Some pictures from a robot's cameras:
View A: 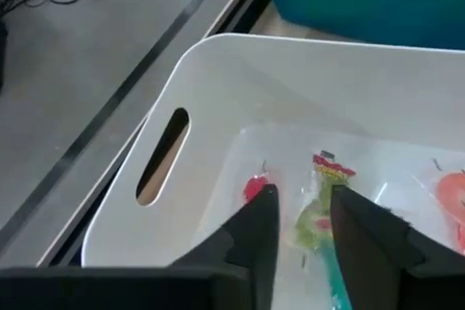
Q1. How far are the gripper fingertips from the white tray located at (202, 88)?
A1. Distance is 109mm.

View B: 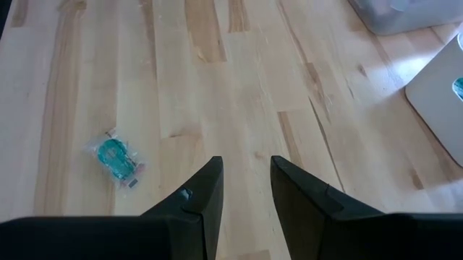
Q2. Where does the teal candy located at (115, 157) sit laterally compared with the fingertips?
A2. Should be 122mm left.

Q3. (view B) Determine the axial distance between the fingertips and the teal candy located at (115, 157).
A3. Roughly 106mm.

